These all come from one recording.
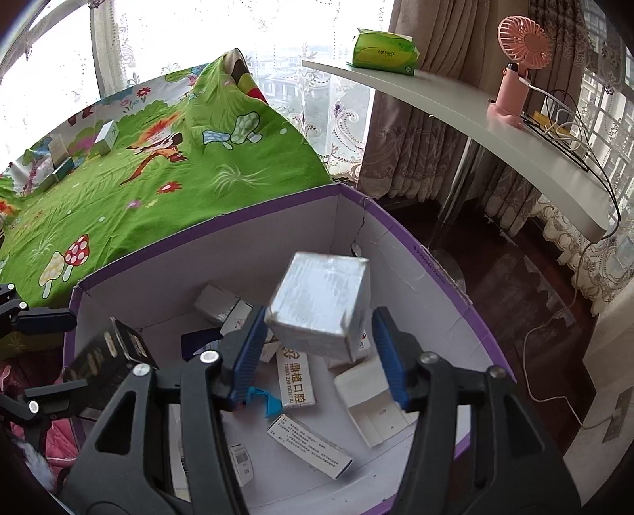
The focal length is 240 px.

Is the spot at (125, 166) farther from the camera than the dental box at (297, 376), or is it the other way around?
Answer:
spot at (125, 166)
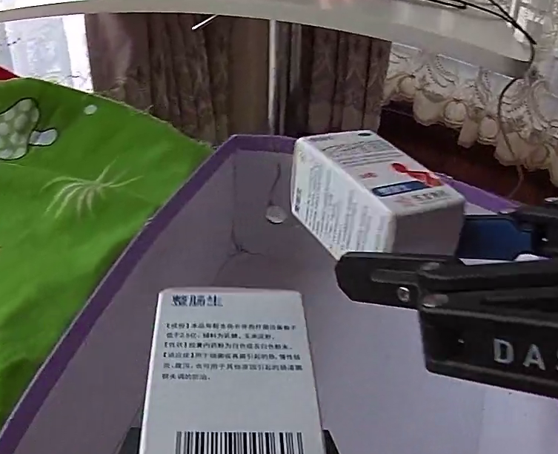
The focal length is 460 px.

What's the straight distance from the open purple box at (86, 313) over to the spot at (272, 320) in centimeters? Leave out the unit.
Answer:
13.5
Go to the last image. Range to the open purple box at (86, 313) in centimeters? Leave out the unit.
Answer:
20.7
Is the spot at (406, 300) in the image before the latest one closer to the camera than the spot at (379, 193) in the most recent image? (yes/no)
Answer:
No
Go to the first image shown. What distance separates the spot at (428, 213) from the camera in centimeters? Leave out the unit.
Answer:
117.0
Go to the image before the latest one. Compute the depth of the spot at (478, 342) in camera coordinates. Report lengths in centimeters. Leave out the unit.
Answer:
14.3
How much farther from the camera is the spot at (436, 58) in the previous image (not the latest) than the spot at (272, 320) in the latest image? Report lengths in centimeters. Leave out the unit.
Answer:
47.6
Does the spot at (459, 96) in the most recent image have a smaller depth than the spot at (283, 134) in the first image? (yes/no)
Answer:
No
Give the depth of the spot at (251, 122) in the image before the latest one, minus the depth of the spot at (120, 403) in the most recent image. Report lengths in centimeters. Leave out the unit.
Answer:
5.0
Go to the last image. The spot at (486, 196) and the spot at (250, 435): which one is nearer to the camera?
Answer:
spot at (250, 435)
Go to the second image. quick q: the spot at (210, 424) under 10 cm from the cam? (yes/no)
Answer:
Yes
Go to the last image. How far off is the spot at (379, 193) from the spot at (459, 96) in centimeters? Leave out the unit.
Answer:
153.6
